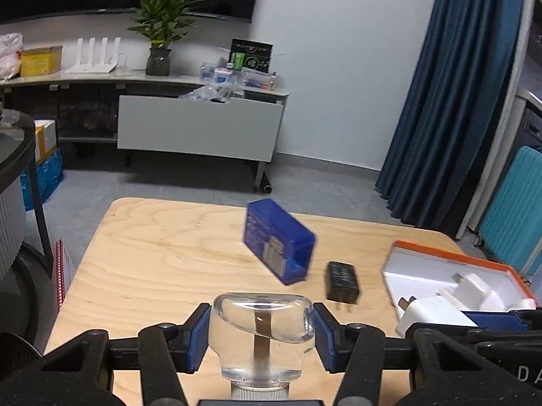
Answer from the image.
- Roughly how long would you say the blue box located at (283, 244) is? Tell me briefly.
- My estimate is 9.6cm.
